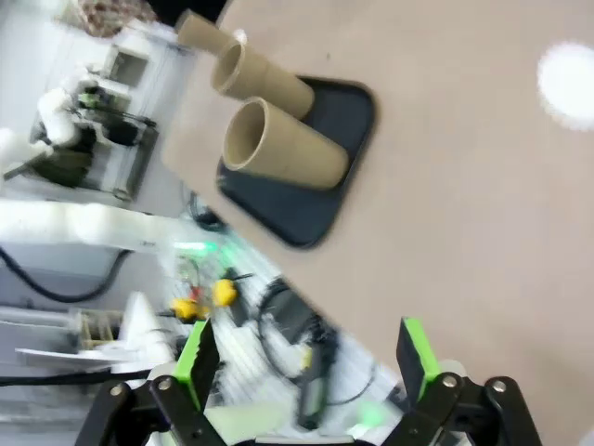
The physical width of the tray cups comes out to 7.8 cm.
From the lens, the tray cups is about 37.4 cm away.
In camera coordinates, the bare coaster has a depth of 25.6 cm.
End to end, the tray cups spans about 16.7 cm.
